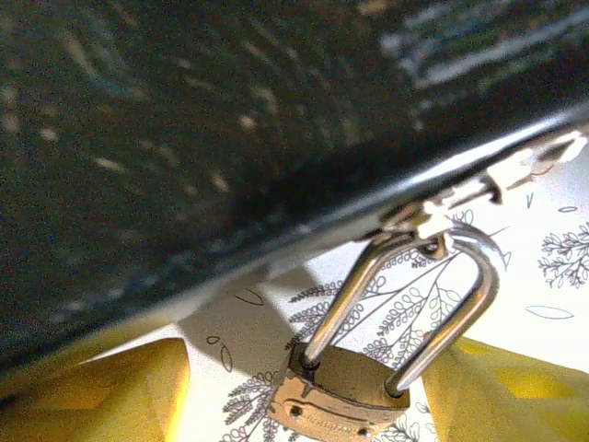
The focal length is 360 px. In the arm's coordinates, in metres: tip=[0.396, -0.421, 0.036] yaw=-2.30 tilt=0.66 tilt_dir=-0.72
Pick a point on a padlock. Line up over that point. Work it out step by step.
Padlock: at (344, 396)
Spot straight below the gripper: (304, 352)
Gap right in the picture ~ 0.009 m
Gap up in the picture ~ -0.008 m
Picture right, in the arm's axes = (cos(yaw), sin(yaw)) = (cos(-2.30), sin(-2.30)) = (-0.666, -0.746)
Picture up, in the arm's axes = (-sin(yaw), cos(yaw)) = (0.746, -0.666)
Move = gap right * picture right + gap up * picture up = 0.009 * (-0.666, -0.746) + (-0.008) * (0.746, -0.666) = (-0.012, -0.001) m
Target = tip + move = (0.396, -0.421) + (-0.012, -0.001) = (0.384, -0.422) m
Length of the move = sqrt((-0.012)**2 + (-0.001)**2) = 0.012 m
Lined up to begin with (within 0.02 m)? 0.012 < 0.02, so yes
